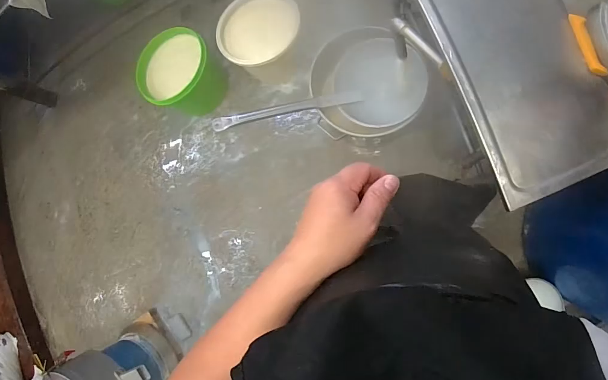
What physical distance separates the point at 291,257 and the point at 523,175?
1.524 feet

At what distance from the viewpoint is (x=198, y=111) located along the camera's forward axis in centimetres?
150.0

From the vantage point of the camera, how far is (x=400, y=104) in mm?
1083

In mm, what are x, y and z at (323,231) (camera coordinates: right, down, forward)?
(18, 39, 355)

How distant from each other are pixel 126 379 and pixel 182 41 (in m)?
1.139

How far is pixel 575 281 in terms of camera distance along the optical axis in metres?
0.847

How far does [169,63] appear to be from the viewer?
118.5 cm

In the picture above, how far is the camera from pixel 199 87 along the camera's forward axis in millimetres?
1474

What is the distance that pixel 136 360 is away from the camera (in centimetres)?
118.4

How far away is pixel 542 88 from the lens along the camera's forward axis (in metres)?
0.576

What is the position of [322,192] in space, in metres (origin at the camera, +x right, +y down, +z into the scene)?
(0.018, 0.003, 0.373)

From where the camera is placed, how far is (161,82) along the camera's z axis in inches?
47.24

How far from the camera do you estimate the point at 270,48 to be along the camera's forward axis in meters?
1.178

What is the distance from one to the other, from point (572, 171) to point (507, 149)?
0.143m

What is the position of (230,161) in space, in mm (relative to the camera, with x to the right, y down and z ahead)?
(-298, -113, 1469)

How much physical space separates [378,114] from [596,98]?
65.7cm
